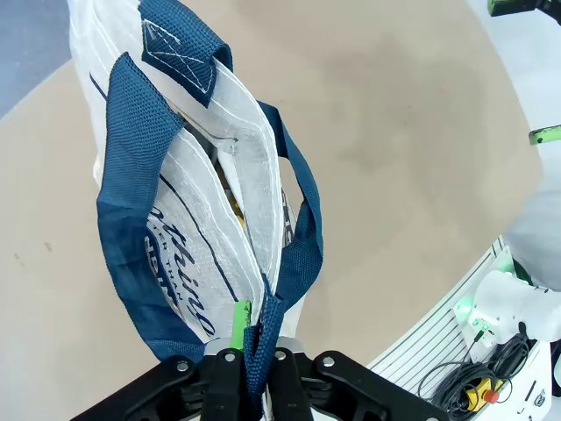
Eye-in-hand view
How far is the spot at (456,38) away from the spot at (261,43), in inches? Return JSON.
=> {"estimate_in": 12.5}
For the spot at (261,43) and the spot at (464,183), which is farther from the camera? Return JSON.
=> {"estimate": "spot at (464,183)"}
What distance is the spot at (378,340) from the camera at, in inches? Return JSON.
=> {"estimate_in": 17.4}
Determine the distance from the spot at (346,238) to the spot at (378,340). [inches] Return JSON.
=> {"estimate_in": 6.7}
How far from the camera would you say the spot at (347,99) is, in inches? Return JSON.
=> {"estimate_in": 15.0}
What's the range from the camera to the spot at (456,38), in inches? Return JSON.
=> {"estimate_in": 15.6}
